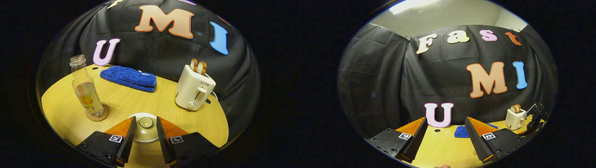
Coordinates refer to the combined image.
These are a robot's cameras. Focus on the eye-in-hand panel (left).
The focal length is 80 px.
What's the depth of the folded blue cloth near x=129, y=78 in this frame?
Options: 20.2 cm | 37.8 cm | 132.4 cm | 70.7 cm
37.8 cm
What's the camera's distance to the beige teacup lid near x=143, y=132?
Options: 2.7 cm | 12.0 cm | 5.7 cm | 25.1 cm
12.0 cm
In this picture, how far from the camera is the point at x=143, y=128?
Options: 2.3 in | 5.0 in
5.0 in
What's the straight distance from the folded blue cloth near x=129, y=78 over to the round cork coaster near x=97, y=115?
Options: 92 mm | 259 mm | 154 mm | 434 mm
259 mm
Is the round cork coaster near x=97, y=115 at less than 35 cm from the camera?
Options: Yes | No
Yes
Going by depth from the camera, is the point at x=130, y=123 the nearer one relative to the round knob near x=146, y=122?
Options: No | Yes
Yes
